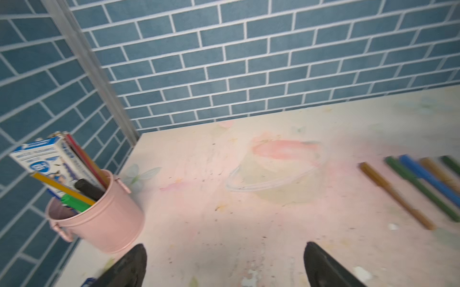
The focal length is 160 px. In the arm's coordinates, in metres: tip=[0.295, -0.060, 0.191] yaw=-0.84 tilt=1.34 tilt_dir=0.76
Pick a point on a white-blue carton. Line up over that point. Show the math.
White-blue carton: at (42, 158)
Where the gripper would land: below the image
Error right in the image ~ -0.242 m
Error up in the image ~ 0.118 m
Image right, in the arm's axes = (cos(yaw), sin(yaw)) = (cos(-0.84), sin(-0.84)) = (0.667, -0.745)
Image up, in the arm's axes = (-sin(yaw), cos(yaw)) = (0.745, 0.667)
Move = error right * image right + error up * image up = -0.242 * (0.667, -0.745) + 0.118 * (0.745, 0.667) = (-0.074, 0.259) m
New position = tip + move = (0.295, -0.060) + (-0.074, 0.259) = (0.221, 0.199) m
Distance to move = sqrt((-0.074)**2 + 0.259**2) = 0.269 m
Lined up already (within 0.02 m)? 0.269 >= 0.02, so no
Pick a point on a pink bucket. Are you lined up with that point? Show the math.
Pink bucket: at (104, 223)
Where the gripper would land: below the image
Error right in the image ~ -0.207 m
Error up in the image ~ 0.088 m
Image right, in the arm's axes = (cos(yaw), sin(yaw)) = (cos(-0.84), sin(-0.84)) = (0.667, -0.745)
Image up, in the arm's axes = (-sin(yaw), cos(yaw)) = (0.745, 0.667)
Move = error right * image right + error up * image up = -0.207 * (0.667, -0.745) + 0.088 * (0.745, 0.667) = (-0.073, 0.213) m
New position = tip + move = (0.295, -0.060) + (-0.073, 0.213) = (0.222, 0.153) m
Distance to move = sqrt((-0.073)**2 + 0.213**2) = 0.225 m
Lined up (within 0.02 m)? 0.225 >= 0.02, so no
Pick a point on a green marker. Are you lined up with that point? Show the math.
Green marker: at (74, 202)
Where the gripper would land: below the image
Error right in the image ~ -0.225 m
Error up in the image ~ 0.095 m
Image right, in the arm's axes = (cos(yaw), sin(yaw)) = (cos(-0.84), sin(-0.84)) = (0.667, -0.745)
Image up, in the arm's axes = (-sin(yaw), cos(yaw)) = (0.745, 0.667)
Move = error right * image right + error up * image up = -0.225 * (0.667, -0.745) + 0.095 * (0.745, 0.667) = (-0.079, 0.231) m
New position = tip + move = (0.295, -0.060) + (-0.079, 0.231) = (0.216, 0.171) m
Distance to move = sqrt((-0.079)**2 + 0.231**2) = 0.244 m
Lined up (within 0.02 m)? 0.244 >= 0.02, so no
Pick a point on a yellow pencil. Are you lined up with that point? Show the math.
Yellow pencil: at (62, 189)
Where the gripper would land: below the image
Error right in the image ~ -0.228 m
Error up in the image ~ 0.099 m
Image right, in the arm's axes = (cos(yaw), sin(yaw)) = (cos(-0.84), sin(-0.84)) = (0.667, -0.745)
Image up, in the arm's axes = (-sin(yaw), cos(yaw)) = (0.745, 0.667)
Move = error right * image right + error up * image up = -0.228 * (0.667, -0.745) + 0.099 * (0.745, 0.667) = (-0.078, 0.236) m
New position = tip + move = (0.295, -0.060) + (-0.078, 0.236) = (0.217, 0.176) m
Distance to move = sqrt((-0.078)**2 + 0.236**2) = 0.249 m
Lined up (within 0.02 m)? 0.249 >= 0.02, so no
